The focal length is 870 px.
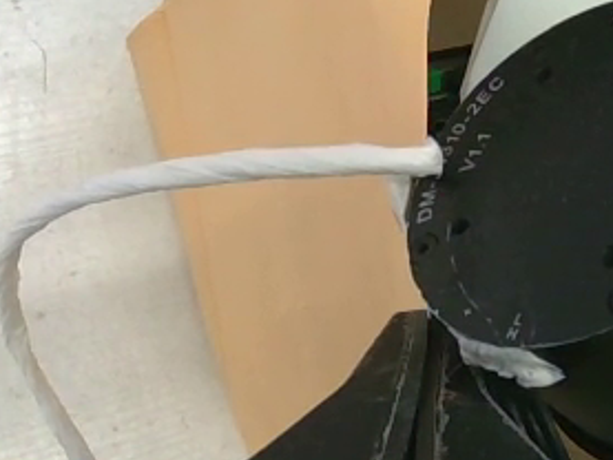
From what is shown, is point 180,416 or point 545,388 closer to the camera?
point 545,388

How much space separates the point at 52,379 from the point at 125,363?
2.8 centimetres

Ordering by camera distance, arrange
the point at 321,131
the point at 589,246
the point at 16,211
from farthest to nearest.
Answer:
the point at 16,211, the point at 321,131, the point at 589,246

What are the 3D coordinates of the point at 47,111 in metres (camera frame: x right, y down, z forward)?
(-0.100, -0.046, 0.363)

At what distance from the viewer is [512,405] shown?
11.2 cm

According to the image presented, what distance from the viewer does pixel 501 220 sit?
0.388 ft

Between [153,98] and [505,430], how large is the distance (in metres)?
0.289

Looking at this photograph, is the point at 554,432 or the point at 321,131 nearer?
the point at 554,432

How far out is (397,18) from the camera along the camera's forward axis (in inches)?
5.54

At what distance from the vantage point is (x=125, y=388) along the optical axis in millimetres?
372

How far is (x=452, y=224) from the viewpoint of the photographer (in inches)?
4.92

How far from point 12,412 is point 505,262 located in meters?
0.287

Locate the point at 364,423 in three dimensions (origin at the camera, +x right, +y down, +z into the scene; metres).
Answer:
(0.006, 0.021, 0.096)

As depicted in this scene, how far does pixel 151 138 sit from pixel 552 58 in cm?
26.8

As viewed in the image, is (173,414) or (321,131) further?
(173,414)

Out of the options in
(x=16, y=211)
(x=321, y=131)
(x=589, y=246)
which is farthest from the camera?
(x=16, y=211)

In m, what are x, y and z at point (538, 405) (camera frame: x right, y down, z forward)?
(0.032, 0.025, 0.118)

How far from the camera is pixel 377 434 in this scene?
93mm

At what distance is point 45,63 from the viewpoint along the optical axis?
0.363 meters

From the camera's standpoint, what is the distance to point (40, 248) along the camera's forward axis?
1.187 ft

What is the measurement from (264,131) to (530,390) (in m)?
0.129

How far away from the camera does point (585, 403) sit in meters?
0.115
